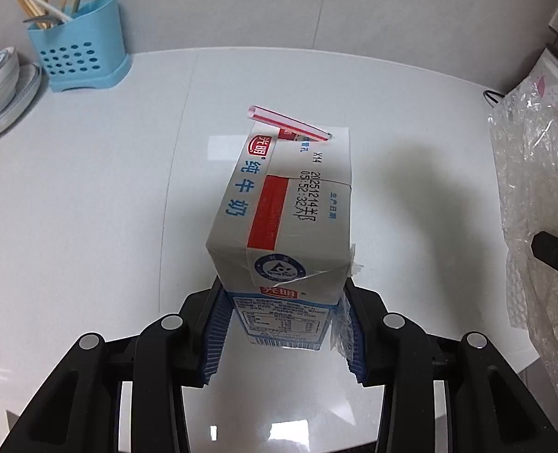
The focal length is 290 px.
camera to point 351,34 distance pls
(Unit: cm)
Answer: About 38.9 cm.
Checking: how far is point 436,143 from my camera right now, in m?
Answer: About 0.355 m.
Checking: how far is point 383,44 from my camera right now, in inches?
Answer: About 16.0 in.
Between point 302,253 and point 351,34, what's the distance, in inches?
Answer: About 18.5 in.
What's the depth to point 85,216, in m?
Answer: About 0.254 m.
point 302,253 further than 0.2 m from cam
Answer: Nope.
